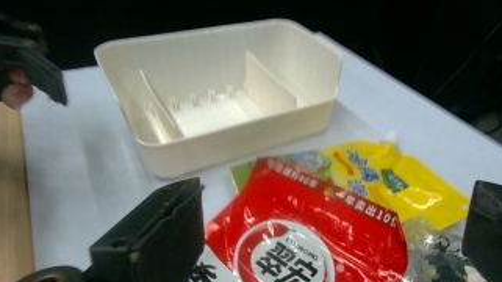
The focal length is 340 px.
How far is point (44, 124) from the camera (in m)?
0.40
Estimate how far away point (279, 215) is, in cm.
27.7
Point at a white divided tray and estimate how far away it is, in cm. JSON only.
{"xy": [225, 90], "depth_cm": 45.3}
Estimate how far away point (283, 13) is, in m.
1.26
